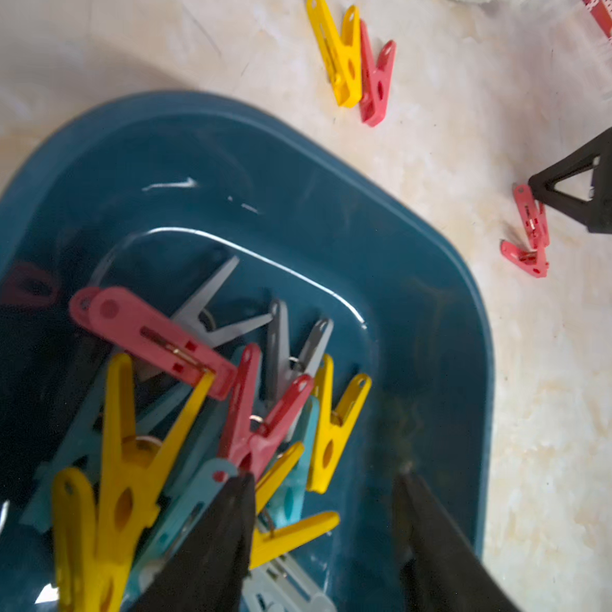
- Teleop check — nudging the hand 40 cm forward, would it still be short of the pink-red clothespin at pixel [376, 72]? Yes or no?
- no
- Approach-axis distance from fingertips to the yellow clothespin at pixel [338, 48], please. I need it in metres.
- roughly 0.162 m
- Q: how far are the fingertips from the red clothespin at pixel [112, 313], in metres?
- roughly 0.073 m
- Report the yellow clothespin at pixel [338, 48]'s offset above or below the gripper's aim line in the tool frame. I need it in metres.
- up 0.114 m
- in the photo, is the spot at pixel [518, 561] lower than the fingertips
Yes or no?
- yes
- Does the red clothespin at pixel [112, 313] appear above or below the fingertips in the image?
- above
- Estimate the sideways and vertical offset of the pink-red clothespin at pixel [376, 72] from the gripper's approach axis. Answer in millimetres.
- right 32 mm and up 104 mm
